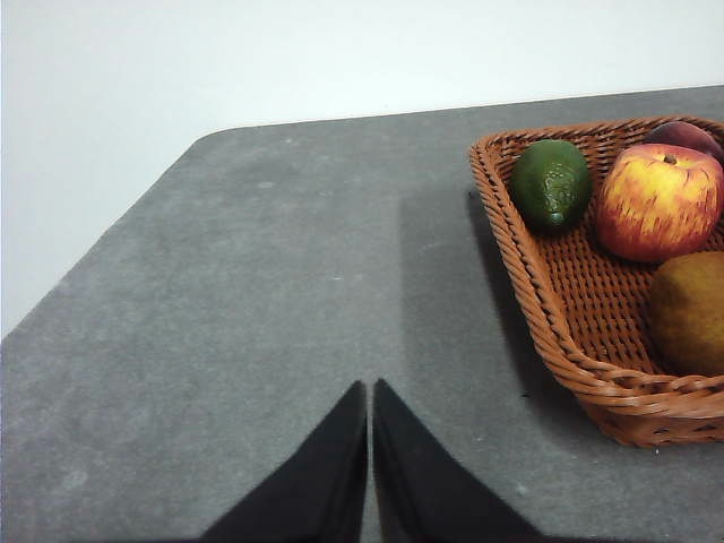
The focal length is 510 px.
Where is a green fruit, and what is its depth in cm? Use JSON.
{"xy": [553, 184], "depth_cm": 34.8}
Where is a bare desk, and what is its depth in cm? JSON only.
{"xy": [250, 294], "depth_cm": 36.7}
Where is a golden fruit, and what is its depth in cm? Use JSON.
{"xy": [690, 311], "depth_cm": 23.8}
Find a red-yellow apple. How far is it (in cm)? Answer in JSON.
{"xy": [658, 203], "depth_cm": 29.7}
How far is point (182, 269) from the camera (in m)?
0.404
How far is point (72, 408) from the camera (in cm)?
28.9
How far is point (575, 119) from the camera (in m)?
0.616
